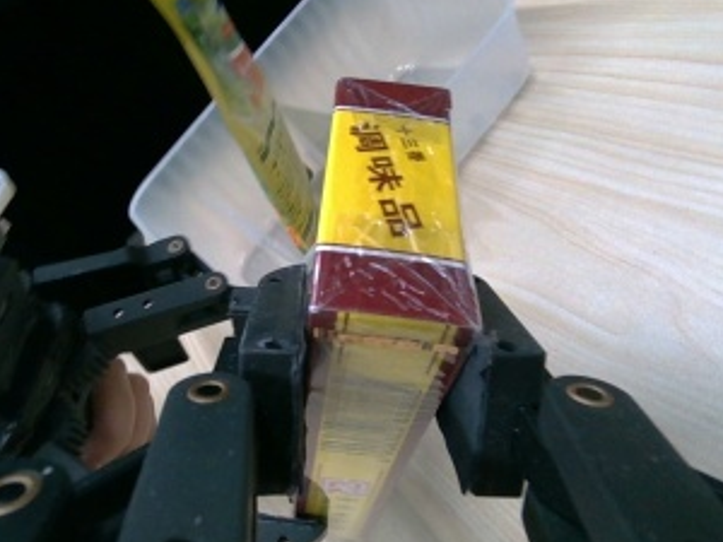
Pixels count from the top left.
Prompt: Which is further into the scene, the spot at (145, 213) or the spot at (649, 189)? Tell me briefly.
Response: The spot at (145, 213) is the more distant one.

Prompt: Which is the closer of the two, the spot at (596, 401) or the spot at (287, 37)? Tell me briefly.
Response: Going with the spot at (596, 401).

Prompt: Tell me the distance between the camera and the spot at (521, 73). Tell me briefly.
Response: It's roughly 31.0 centimeters from the lens.

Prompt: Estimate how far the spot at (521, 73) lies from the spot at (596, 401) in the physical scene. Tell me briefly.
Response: It's about 27.8 centimeters.

